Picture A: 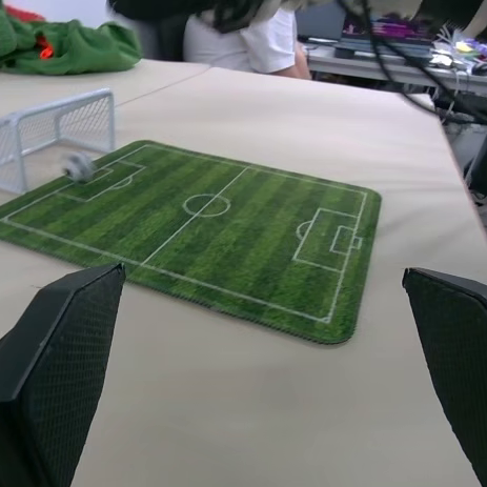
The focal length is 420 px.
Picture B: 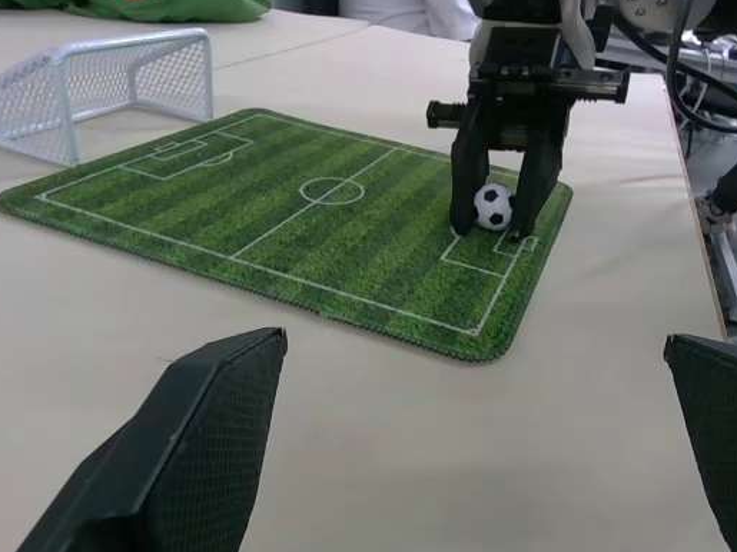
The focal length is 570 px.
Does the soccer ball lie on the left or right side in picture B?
right

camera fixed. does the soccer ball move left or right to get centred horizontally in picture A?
right

